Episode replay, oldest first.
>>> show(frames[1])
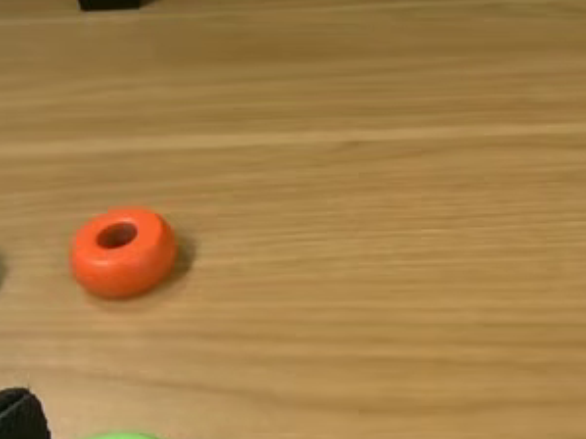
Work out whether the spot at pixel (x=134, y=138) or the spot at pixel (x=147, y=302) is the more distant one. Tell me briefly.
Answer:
I'd go with the spot at pixel (x=134, y=138).
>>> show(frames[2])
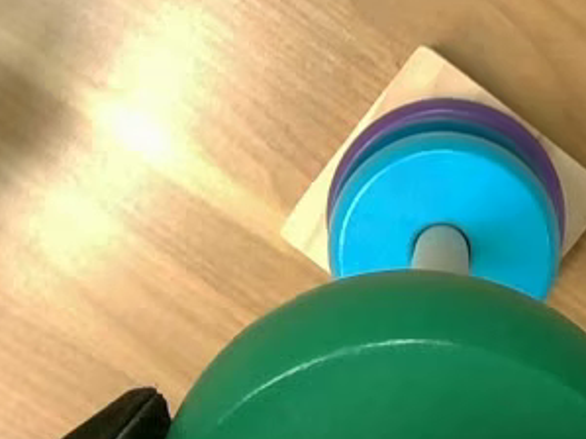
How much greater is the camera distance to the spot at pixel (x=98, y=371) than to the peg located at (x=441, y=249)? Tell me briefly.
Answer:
128 millimeters more distance.
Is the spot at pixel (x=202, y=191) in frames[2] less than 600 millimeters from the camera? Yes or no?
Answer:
Yes.
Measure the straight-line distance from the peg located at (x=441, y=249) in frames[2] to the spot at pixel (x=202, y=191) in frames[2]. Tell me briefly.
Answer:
Best guess: 129 millimeters.
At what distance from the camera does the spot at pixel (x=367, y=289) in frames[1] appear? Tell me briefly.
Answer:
Its depth is about 322 millimeters.
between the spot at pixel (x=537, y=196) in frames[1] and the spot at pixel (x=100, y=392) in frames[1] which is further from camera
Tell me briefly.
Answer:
The spot at pixel (x=537, y=196) in frames[1] is more distant.
